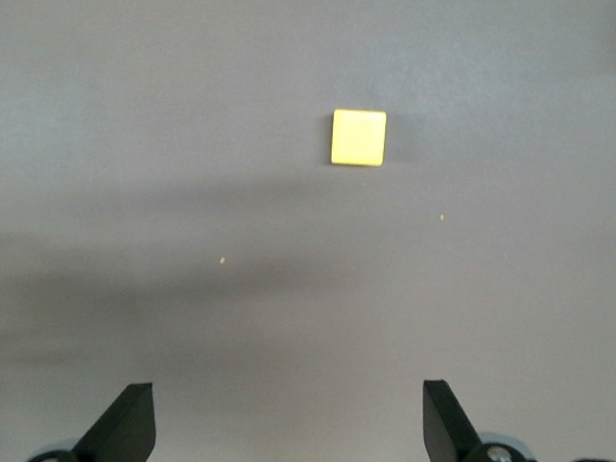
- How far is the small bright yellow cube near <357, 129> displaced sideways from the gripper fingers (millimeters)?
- Right: 49 mm.
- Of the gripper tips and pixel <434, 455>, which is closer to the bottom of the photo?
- Pixel <434, 455>.
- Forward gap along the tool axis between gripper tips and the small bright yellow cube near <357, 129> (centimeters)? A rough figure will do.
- ~28 cm.
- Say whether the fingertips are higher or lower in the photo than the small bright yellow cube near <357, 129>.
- Lower.
